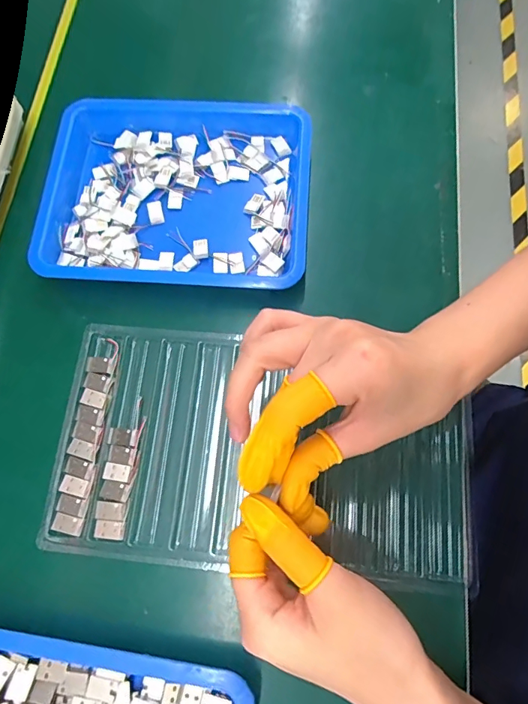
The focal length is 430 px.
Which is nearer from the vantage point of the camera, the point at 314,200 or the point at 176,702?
the point at 176,702

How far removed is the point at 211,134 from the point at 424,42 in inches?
8.94

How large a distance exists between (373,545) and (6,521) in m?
0.255

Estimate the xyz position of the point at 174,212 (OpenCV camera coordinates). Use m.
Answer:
(-0.076, -0.119, 0.369)

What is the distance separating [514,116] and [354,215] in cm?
128.2

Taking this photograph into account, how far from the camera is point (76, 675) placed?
0.864ft

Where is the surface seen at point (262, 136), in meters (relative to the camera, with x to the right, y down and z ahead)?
(-0.001, -0.193, 0.388)

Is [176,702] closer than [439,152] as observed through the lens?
Yes

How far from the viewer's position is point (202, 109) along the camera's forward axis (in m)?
0.382

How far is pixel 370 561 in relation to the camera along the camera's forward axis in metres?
0.290

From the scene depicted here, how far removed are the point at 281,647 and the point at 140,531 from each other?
13.9 cm

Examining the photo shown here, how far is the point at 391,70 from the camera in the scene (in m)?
0.412

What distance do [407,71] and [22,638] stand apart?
543 millimetres

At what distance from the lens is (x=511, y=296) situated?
0.262 m

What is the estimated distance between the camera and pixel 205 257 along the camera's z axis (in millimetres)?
353

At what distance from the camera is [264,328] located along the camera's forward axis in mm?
220

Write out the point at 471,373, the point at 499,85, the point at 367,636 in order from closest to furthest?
the point at 367,636
the point at 471,373
the point at 499,85

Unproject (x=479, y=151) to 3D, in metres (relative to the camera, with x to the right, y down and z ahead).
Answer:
(0.629, -0.583, 1.263)

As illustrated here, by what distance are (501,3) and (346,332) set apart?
1897 mm

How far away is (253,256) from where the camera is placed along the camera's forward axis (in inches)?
14.00

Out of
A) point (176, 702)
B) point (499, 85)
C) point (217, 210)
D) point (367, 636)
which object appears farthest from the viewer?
point (499, 85)

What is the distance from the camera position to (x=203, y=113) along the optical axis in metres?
0.384
